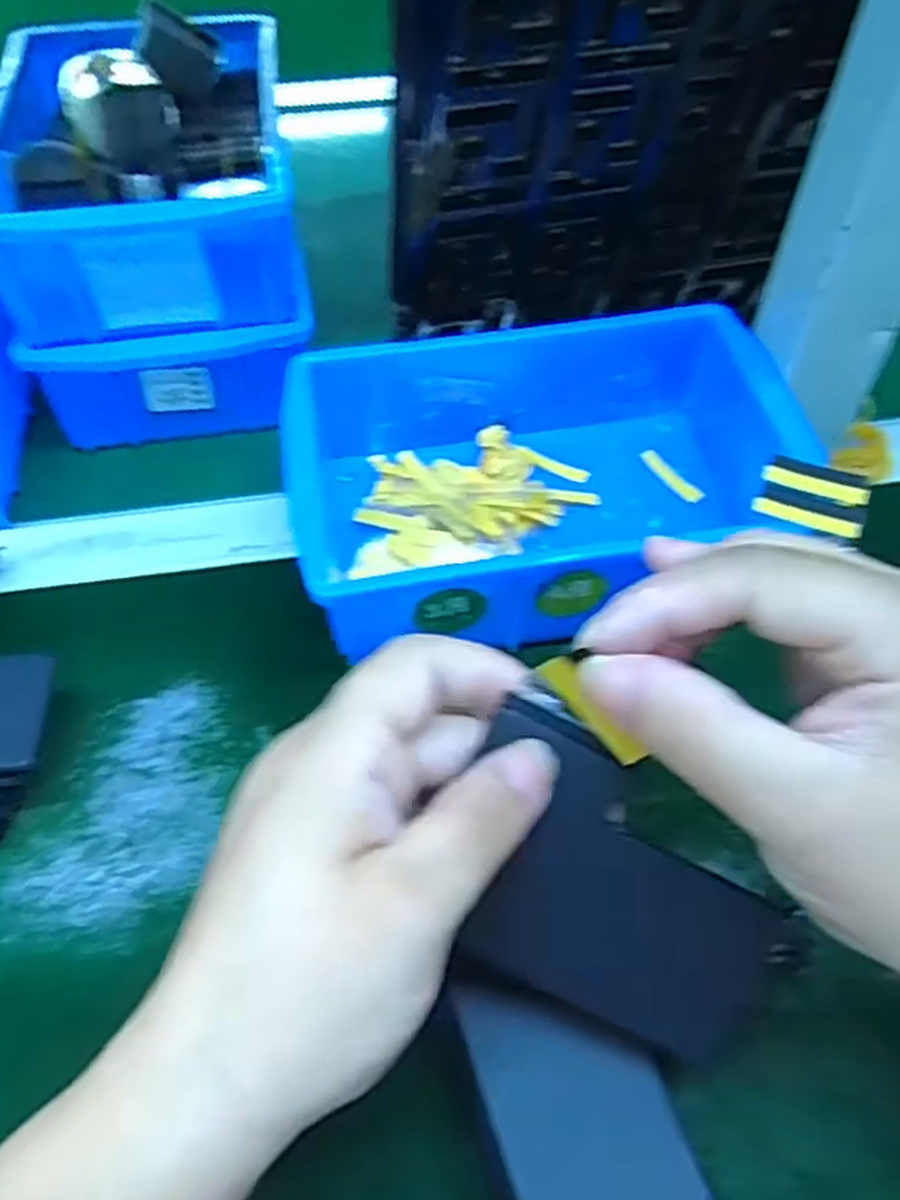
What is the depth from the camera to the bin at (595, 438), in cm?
37.2
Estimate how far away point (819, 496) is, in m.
0.31
